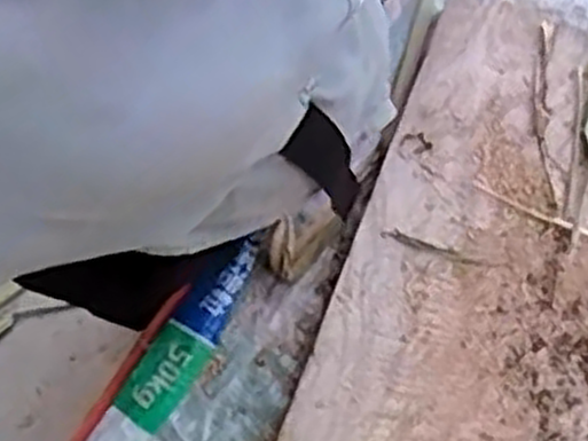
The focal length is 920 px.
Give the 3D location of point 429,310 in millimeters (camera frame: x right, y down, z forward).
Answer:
(109, 73, 726)

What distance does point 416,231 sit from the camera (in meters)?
0.742

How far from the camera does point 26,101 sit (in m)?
0.299

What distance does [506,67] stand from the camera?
778 mm

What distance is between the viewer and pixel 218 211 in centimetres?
51.1

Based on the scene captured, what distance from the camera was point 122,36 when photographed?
30.6 centimetres

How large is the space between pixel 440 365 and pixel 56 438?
2.506ft

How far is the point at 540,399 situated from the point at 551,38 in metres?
0.311

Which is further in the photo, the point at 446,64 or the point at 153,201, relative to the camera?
the point at 446,64

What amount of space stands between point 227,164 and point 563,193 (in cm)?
44.0

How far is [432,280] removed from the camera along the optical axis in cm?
73.1

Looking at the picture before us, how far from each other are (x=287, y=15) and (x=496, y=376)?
44.8cm

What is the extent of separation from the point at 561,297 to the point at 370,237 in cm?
16.2

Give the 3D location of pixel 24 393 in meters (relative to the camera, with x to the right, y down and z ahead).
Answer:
(-0.377, 0.246, 1.319)

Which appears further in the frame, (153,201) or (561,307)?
(561,307)

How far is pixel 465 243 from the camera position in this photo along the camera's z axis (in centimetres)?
73.9

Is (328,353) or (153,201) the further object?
(328,353)

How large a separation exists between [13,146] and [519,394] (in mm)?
507

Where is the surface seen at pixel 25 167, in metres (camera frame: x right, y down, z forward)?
(-0.089, -0.017, 0.318)

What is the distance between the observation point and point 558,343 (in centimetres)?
71.5

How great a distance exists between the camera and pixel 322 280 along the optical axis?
780mm
